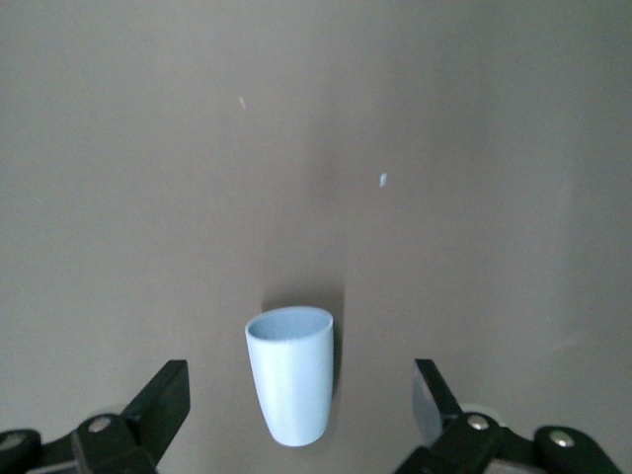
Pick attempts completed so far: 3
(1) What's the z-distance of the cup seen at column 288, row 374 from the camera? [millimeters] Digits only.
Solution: 315
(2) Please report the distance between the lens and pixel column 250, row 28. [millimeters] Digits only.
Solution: 361
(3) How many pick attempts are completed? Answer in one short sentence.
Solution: 3 pick attempts are completed.
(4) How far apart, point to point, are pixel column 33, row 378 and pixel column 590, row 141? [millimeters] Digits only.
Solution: 601
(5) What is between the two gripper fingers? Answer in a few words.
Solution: A white cup
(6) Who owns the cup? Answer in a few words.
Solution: Can't tell from the photo
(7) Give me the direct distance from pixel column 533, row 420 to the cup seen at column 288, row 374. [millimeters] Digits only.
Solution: 281
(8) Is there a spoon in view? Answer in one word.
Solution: No
